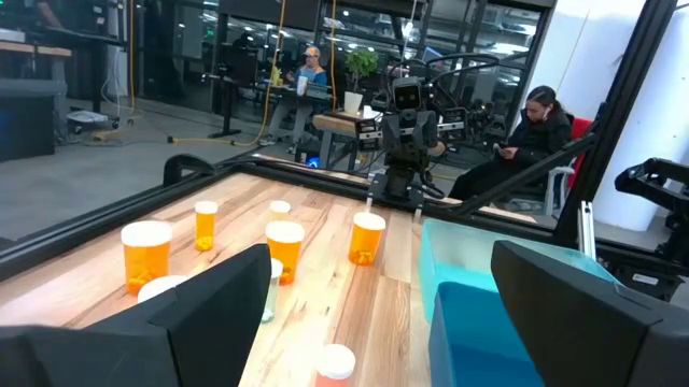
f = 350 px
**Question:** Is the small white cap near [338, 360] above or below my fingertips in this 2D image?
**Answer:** below

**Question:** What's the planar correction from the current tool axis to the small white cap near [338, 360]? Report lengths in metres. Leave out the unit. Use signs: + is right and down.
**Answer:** -0.017, 0.134

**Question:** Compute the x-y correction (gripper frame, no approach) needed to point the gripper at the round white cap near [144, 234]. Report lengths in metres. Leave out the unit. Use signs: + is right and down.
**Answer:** -0.209, 0.095

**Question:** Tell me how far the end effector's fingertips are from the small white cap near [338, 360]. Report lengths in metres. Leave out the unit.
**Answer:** 0.162

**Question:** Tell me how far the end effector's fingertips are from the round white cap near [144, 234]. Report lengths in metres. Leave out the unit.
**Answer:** 0.310

